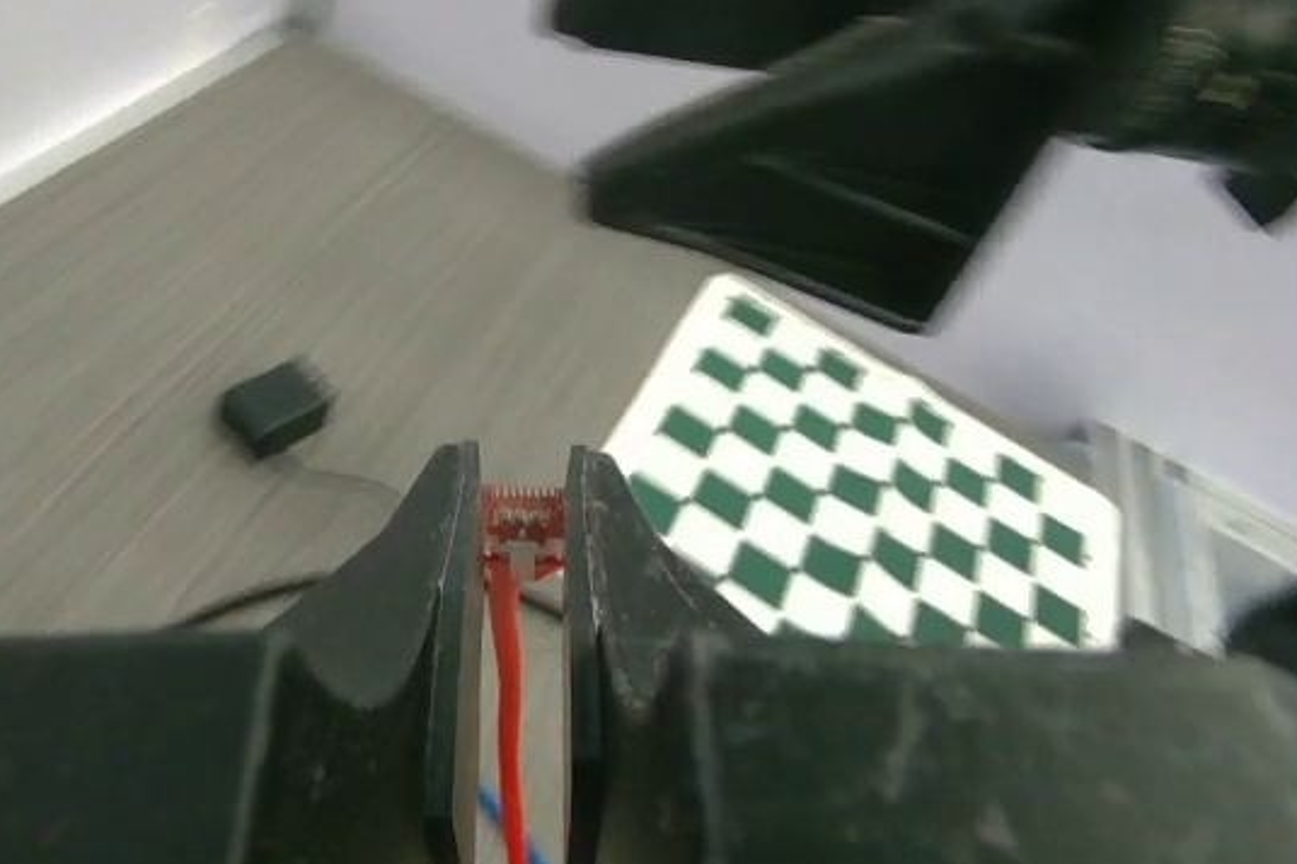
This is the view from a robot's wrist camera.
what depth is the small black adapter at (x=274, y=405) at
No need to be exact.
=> 53 cm
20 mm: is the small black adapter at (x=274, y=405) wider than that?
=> yes
